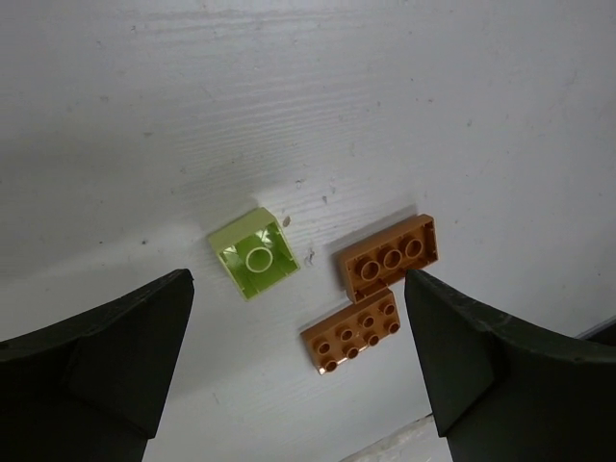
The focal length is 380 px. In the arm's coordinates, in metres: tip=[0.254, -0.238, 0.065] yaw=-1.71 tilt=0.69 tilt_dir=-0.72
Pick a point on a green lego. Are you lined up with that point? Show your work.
Green lego: at (251, 247)
Where the gripper would land if lowered vertically: (268, 249)
Gap right in the image ≈ -0.008 m
Gap up in the image ≈ 0.003 m
Image right, in the arm's axes = (cos(yaw), sin(yaw)) = (cos(-1.71), sin(-1.71)) = (-0.139, -0.990)
Image up, in the arm's axes = (-sin(yaw), cos(yaw)) = (0.990, -0.139)
Move = gap right × image right + gap up × image up = -0.008 × (-0.139, -0.990) + 0.003 × (0.990, -0.139) = (0.004, 0.008) m
Goal = tip + move = (0.254, -0.238) + (0.004, 0.008) = (0.258, -0.230) m
Length of the move = √(0.004² + 0.008²) = 0.009 m
Lined up (within 0.02 m)? 0.009 < 0.02, so yes
